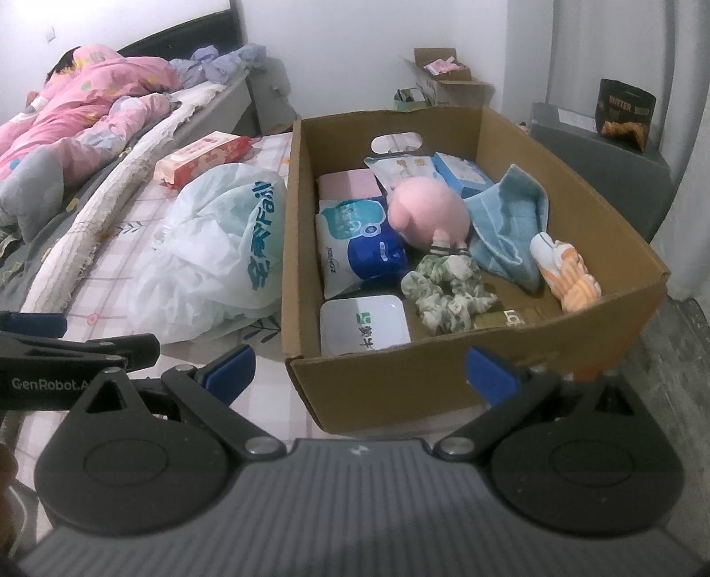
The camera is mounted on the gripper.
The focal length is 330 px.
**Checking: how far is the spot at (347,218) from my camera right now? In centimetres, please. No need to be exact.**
I'd estimate 34 centimetres.

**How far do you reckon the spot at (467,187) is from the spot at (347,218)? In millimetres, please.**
About 168 millimetres, straight-line.

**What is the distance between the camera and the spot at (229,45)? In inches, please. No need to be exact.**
That's 58 inches.

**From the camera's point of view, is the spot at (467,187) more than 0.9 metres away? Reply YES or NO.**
NO.

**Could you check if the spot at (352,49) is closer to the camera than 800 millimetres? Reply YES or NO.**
NO.

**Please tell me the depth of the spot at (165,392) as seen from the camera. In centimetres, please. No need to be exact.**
It's roughly 7 centimetres from the lens.

